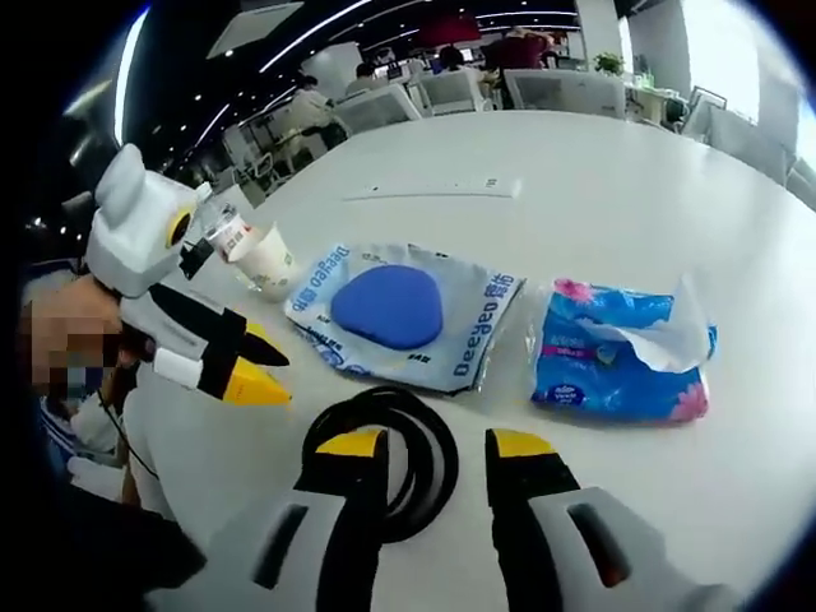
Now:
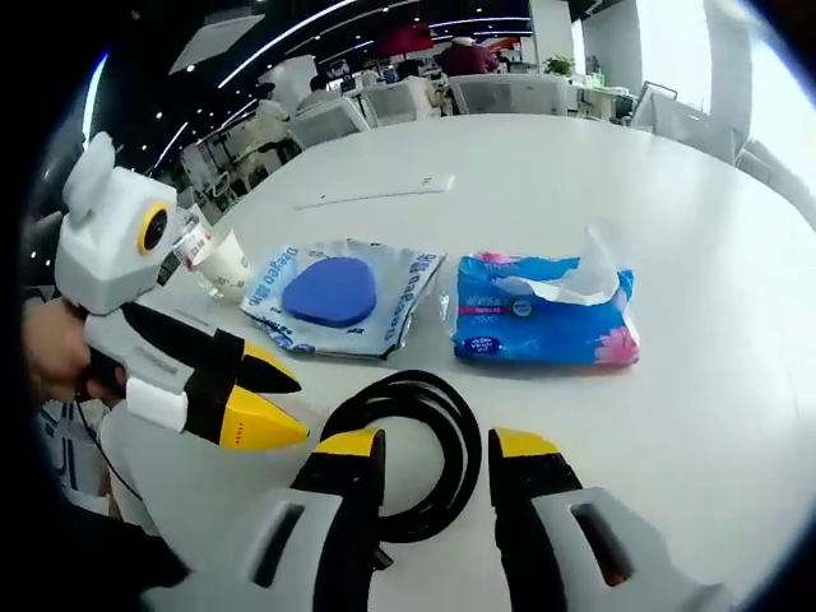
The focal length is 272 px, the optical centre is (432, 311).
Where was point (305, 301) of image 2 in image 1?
[358, 313]
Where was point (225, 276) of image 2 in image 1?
[265, 273]
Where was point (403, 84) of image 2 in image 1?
[456, 74]
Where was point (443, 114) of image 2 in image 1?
[494, 106]
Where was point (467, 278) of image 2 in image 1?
[555, 317]
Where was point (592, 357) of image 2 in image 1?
[668, 415]
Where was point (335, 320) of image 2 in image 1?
[394, 341]
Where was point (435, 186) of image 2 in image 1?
[501, 190]
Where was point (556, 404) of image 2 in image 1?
[623, 457]
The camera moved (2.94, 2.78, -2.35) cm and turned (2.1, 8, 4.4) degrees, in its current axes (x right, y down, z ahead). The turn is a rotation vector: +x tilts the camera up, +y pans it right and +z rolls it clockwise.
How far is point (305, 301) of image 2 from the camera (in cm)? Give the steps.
In image 1: (358, 313)
Lens distortion: too large to triangulate
Depth ≈ 25.2 cm
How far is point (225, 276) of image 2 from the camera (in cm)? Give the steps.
In image 1: (265, 273)
Lens distortion: too large to triangulate
Depth ≈ 26.1 cm
